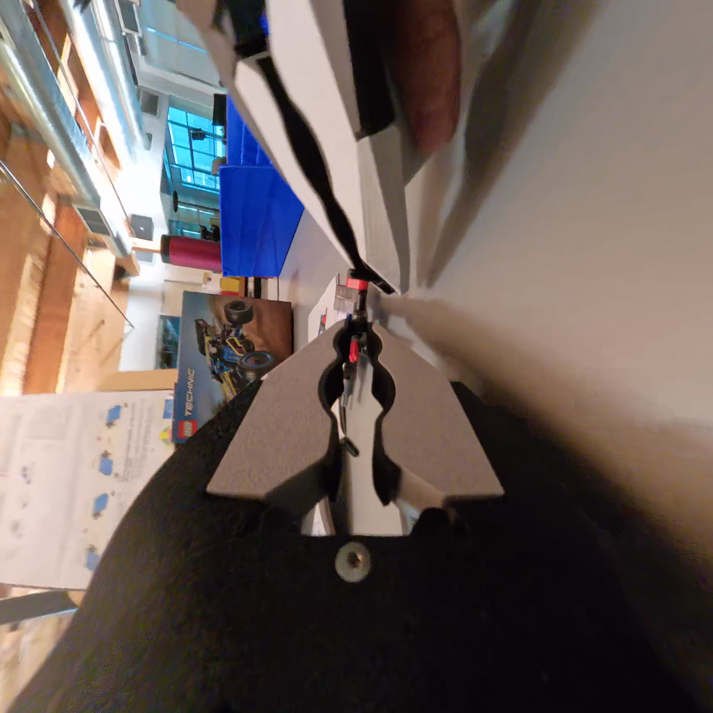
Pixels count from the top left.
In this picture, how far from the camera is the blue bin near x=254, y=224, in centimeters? 42.1 centimeters.
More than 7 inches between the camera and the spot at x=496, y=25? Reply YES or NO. NO.
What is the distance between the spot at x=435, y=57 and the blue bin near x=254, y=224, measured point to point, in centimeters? 38.3 centimeters.
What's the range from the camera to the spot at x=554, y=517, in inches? 2.4 inches.
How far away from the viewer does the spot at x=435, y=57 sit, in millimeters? 89 millimeters.
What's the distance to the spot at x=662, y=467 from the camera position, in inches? 2.5 inches.
